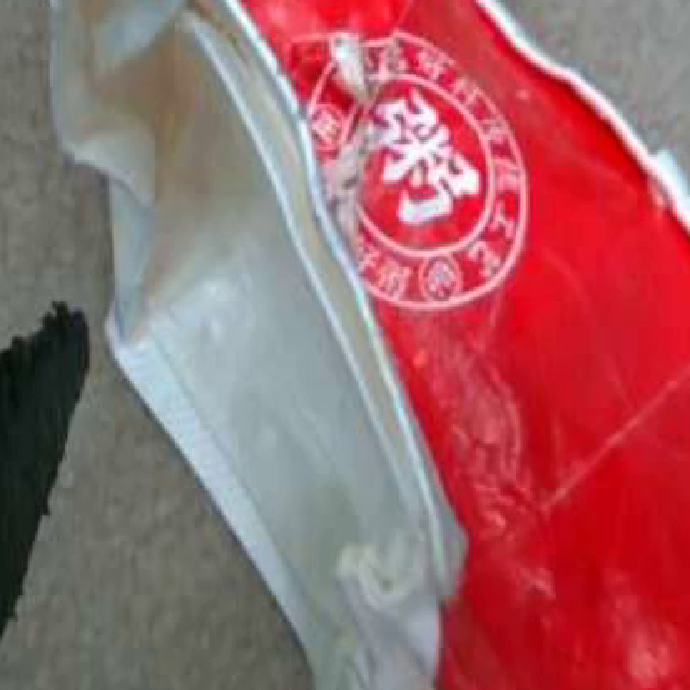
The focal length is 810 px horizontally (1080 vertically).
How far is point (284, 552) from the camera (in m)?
0.14
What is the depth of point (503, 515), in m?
0.11
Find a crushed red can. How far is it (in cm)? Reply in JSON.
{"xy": [431, 318], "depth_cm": 12.0}
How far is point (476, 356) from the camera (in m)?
0.12
